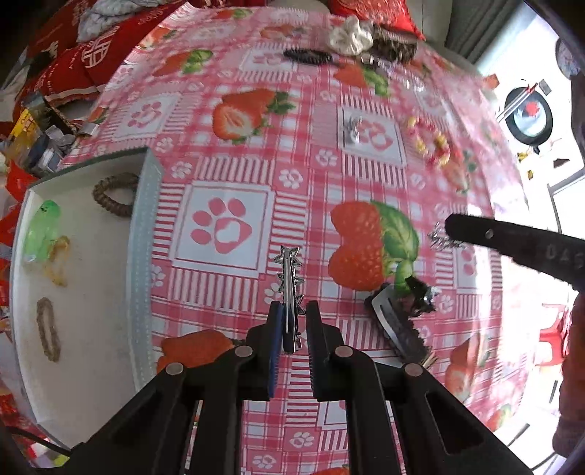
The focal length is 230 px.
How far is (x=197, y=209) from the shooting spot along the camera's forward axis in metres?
0.166

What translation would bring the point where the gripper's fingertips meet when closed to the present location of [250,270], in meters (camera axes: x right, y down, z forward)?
(-0.032, -0.019, 0.031)

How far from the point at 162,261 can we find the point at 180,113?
15.9 centimetres

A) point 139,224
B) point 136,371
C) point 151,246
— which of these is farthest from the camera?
point 151,246

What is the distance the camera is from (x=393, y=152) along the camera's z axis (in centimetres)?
20.5

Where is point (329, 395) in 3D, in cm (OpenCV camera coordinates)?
(1.2, 5.0, 6.6)

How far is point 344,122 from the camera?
0.205 m

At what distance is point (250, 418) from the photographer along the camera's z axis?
0.449ft

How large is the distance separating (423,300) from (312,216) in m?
0.114

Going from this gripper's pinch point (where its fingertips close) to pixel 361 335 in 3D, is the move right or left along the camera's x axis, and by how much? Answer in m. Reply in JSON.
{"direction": "right", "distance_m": 0.052}

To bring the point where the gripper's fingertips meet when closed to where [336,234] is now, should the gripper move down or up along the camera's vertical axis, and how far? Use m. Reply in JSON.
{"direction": "up", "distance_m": 0.047}

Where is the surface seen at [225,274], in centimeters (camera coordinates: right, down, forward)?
(-5.1, 1.8, 15.8)

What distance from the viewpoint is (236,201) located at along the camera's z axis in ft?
0.562

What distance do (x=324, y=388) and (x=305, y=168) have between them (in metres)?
0.168

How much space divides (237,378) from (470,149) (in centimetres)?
37.6

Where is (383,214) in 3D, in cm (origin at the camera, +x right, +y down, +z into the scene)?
(7.8, -3.1, 18.6)

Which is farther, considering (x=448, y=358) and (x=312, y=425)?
(x=448, y=358)

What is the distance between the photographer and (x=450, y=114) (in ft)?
0.813

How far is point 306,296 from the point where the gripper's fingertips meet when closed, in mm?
33

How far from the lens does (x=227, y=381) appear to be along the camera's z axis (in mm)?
61

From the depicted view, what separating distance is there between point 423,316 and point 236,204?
18.6 cm

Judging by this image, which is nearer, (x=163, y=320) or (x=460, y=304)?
(x=163, y=320)

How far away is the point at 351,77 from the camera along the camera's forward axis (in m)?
0.231

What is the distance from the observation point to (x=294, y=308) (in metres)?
0.128

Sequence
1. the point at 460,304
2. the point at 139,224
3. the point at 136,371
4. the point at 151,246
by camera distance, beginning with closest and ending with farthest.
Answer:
the point at 136,371 → the point at 139,224 → the point at 151,246 → the point at 460,304

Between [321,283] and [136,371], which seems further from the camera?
[321,283]

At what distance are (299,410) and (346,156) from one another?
223 mm
